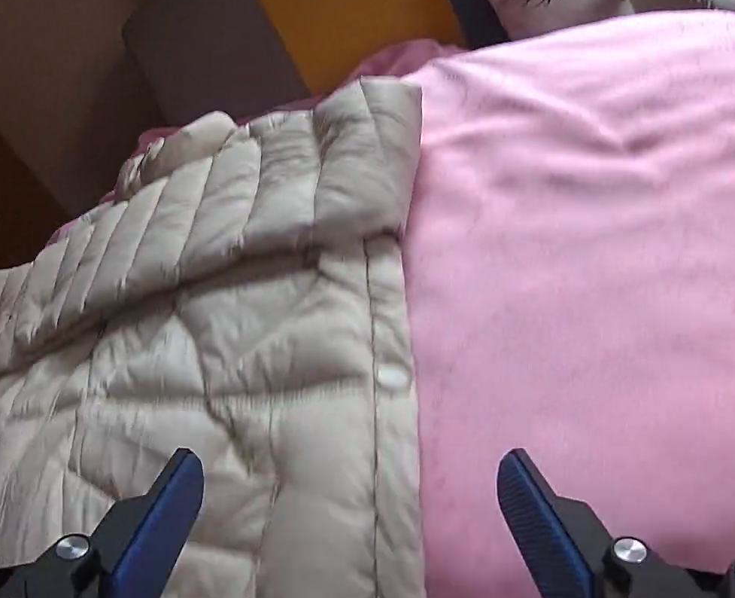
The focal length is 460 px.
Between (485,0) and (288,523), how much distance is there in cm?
103.1

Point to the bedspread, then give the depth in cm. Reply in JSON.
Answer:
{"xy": [685, 286], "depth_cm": 18.0}

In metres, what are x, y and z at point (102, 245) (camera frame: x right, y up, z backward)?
(-0.202, 0.045, -0.320)

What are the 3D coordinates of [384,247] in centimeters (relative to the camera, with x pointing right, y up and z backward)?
(0.8, 2.6, -23.6)

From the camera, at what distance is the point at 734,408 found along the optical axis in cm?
13.3

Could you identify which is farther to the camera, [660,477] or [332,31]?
[332,31]

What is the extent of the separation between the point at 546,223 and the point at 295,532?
20.0cm

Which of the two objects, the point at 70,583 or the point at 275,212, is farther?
the point at 275,212

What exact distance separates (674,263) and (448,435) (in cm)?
13.7

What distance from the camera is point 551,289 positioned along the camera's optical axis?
0.698 feet

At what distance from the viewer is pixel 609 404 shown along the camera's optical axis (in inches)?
6.39

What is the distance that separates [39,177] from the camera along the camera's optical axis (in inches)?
60.20

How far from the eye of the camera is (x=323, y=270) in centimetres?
22.7

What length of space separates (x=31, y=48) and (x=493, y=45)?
1.49 metres

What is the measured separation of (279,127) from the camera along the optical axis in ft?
1.07

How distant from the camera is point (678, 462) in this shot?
0.13m

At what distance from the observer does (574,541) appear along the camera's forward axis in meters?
0.08

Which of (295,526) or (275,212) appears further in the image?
(275,212)

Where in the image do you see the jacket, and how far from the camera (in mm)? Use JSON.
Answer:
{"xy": [226, 361], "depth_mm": 204}
